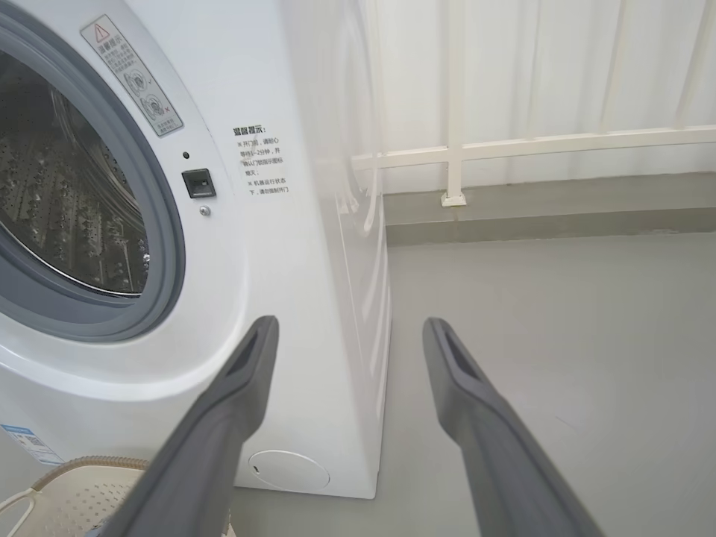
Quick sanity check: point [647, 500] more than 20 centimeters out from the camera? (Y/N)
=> Y.
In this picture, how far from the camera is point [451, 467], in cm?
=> It's 53.7 centimeters away.
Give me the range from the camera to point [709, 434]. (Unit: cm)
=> I'd estimate 53.2 centimeters.
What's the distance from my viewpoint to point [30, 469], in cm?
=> Close to 60.0 centimeters.
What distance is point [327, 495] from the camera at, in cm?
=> Roughly 49.1 centimeters.
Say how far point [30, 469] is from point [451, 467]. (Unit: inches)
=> I get 29.6 inches.
